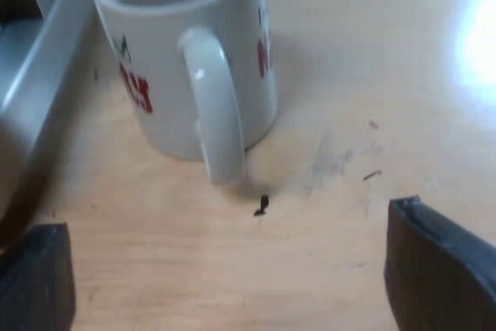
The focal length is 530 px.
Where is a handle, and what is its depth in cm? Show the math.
Pixel: (217, 107)
Endpoints: (198, 27), (231, 184)
Apparent size = √((231 - 198)² + (184 - 27)²) = 160 px
Real size ≈ 6.9 cm
Depth = focal length · real size / apparent size = 530 · 6.9 / 160 = 22.9 cm
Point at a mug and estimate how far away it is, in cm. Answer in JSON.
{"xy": [189, 41], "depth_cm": 22.6}
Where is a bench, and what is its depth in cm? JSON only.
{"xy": [391, 41], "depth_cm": 34.1}
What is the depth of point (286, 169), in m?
0.27
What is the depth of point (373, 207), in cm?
24.8
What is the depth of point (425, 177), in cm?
25.7
